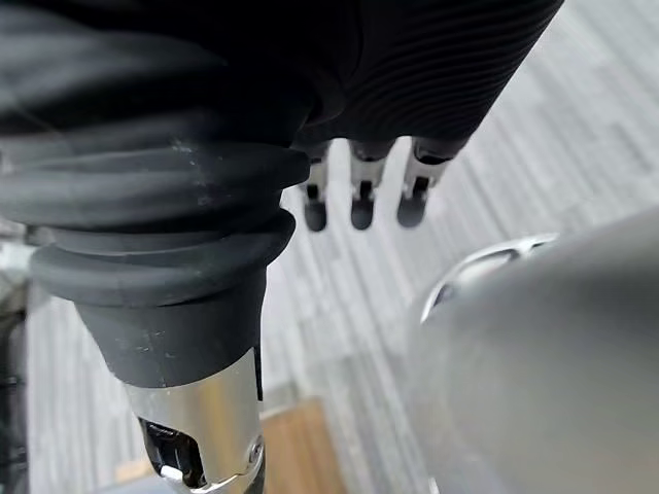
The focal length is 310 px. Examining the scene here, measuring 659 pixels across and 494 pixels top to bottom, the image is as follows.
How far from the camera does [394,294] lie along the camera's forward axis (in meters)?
0.61

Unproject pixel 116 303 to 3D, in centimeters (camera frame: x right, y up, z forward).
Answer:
(-3.7, -0.8, 5.7)

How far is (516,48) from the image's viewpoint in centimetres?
6.3

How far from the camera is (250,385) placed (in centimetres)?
8.7

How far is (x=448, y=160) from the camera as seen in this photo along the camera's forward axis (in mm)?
112

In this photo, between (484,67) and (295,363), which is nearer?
(484,67)

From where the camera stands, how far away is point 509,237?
0.52m

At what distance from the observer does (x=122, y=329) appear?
6.3 cm

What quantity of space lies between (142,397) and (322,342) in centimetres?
62.0

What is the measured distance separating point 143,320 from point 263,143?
4.1 centimetres

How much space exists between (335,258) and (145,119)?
0.65m

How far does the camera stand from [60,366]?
1.10m

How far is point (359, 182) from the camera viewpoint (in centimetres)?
14.8

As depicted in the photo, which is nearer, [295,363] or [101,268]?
[101,268]

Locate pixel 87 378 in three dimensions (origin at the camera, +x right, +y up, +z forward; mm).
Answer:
(-767, -386, 1030)

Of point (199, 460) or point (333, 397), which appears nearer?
point (199, 460)

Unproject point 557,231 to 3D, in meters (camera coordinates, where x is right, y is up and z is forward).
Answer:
(0.371, 0.047, 0.490)

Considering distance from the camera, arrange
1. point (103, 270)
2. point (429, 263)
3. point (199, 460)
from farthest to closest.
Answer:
point (429, 263), point (199, 460), point (103, 270)

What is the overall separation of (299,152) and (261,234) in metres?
0.02

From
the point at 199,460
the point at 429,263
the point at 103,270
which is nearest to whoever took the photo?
the point at 103,270

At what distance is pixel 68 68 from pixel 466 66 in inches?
2.58

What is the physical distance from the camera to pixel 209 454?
0.10 m

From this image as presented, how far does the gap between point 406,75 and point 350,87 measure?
0.036 feet
